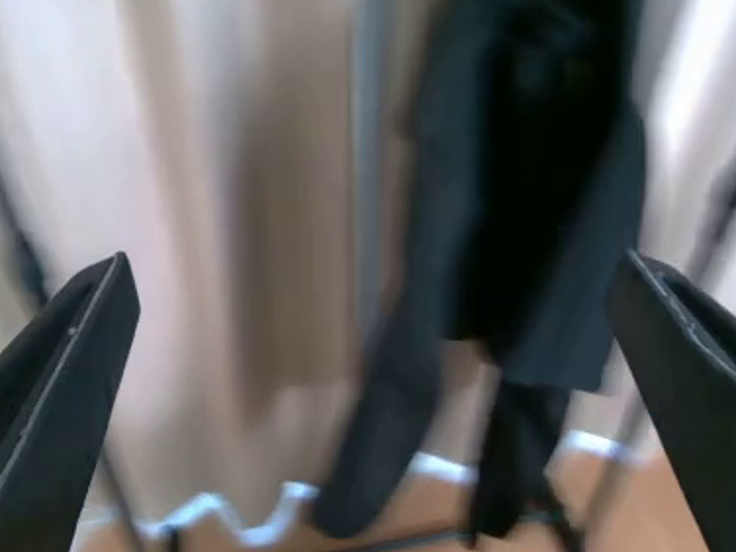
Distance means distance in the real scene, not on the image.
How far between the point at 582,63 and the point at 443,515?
103.3cm

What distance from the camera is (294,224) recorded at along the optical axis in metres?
0.865

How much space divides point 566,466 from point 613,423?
0.138m

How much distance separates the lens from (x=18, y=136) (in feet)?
2.421

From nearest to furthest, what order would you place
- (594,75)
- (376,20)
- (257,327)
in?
(594,75) → (376,20) → (257,327)

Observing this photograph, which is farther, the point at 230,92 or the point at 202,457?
the point at 202,457

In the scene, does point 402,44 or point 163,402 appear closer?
point 402,44

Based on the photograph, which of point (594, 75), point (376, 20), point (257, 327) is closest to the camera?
point (594, 75)

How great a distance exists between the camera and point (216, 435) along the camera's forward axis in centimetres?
111.4

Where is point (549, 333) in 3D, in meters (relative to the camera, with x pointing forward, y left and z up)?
(0.512, -0.141, -0.046)

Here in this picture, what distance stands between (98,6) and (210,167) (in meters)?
0.215

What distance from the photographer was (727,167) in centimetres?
87.9

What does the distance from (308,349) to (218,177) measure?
1.109 ft

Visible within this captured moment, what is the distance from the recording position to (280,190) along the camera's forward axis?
2.725 feet

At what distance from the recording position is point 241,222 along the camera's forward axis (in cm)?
84.9

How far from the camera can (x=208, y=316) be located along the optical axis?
0.939 m

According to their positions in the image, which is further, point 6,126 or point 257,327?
point 257,327

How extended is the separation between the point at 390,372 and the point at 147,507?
900mm

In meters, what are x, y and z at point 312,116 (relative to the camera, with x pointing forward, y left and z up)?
(0.773, 0.070, 0.193)

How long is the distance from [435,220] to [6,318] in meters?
0.726

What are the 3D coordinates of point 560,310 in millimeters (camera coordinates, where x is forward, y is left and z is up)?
(507, -149, -27)

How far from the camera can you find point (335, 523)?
0.628 m

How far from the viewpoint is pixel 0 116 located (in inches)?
28.34
